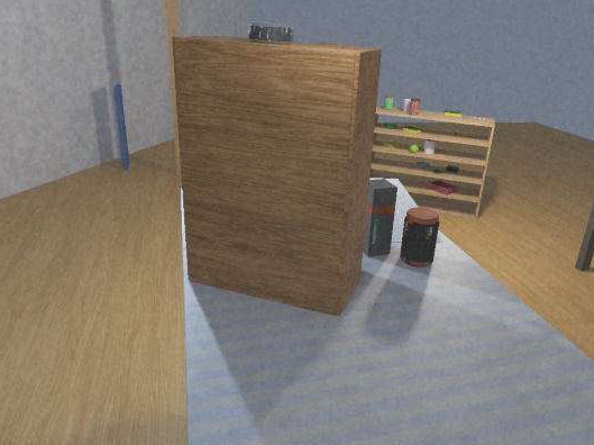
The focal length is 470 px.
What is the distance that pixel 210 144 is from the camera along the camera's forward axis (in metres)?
0.95

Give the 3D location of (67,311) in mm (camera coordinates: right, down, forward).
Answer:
(-989, 384, 2130)

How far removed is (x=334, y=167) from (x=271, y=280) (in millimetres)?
299

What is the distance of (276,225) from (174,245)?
1.89 m

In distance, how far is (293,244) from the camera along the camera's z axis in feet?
3.15

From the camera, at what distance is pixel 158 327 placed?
203.5 cm

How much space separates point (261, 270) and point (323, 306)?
155 millimetres

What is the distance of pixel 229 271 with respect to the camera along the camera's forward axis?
1.05 meters

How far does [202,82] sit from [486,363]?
29.74 inches

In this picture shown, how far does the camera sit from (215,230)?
1024 millimetres

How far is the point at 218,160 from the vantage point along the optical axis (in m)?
0.95

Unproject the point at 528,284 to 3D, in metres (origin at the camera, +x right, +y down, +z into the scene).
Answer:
(1.230, 0.332, 2.403)

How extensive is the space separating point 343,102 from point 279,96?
0.12 meters

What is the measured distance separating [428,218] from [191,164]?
57.5 cm

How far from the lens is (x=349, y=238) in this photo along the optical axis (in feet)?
3.10

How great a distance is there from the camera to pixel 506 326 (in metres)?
0.96

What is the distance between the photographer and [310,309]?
3.298 feet

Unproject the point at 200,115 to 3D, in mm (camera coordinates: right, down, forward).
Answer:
(-189, -212, 931)
